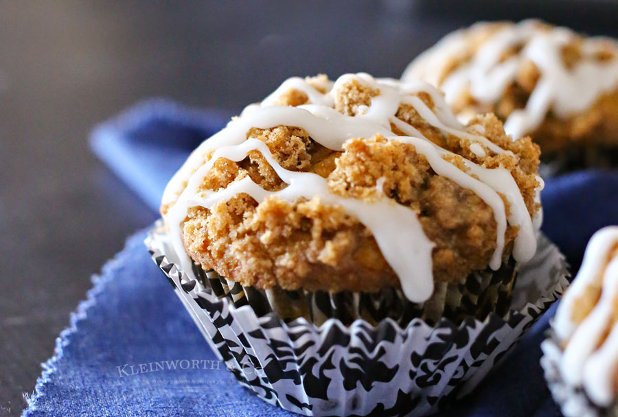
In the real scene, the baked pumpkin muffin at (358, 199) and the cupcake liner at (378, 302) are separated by 0.021 meters, point to point.
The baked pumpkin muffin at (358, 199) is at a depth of 0.194 meters.
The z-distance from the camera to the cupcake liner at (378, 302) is 0.198 meters.
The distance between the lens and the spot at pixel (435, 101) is 0.223 meters.
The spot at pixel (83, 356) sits 0.229 meters from the camera.
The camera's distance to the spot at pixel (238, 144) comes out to 0.211 meters.
